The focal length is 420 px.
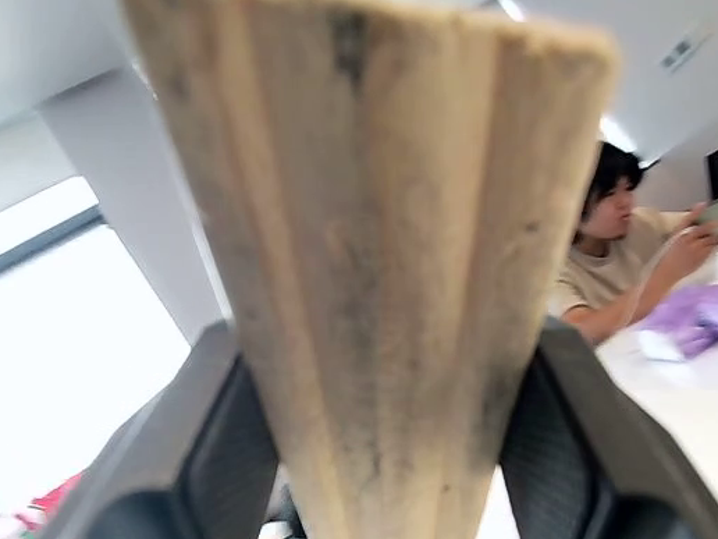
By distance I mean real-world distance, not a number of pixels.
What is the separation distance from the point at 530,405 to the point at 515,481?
0.016m

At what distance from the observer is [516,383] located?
67 millimetres

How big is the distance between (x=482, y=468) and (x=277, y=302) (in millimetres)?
50

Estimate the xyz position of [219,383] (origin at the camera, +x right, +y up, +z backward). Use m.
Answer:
(-0.021, -0.017, -0.063)

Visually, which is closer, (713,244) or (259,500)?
(259,500)

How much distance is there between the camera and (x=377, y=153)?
51 millimetres

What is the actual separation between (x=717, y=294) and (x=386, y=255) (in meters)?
0.726

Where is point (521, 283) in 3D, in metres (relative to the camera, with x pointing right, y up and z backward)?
(0.023, -0.002, -0.059)

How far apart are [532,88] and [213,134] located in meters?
0.038

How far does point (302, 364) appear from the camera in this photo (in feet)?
0.209

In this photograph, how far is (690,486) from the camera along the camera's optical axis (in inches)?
1.92

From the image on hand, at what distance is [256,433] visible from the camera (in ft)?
0.227

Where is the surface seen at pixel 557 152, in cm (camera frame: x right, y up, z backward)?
(2.5, 1.5, -5.3)

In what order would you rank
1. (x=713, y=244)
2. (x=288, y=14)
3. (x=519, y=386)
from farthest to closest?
(x=713, y=244) > (x=519, y=386) > (x=288, y=14)

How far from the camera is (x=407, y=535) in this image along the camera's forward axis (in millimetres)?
83

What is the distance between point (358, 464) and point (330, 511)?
18 millimetres

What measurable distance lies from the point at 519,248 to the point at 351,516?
0.062m

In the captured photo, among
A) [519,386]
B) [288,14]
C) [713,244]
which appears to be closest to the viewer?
[288,14]

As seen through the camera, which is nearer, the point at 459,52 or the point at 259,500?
the point at 459,52

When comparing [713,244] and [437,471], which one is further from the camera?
[713,244]

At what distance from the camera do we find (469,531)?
0.283 feet

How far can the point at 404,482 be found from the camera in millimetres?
75

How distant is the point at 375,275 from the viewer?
0.058 m
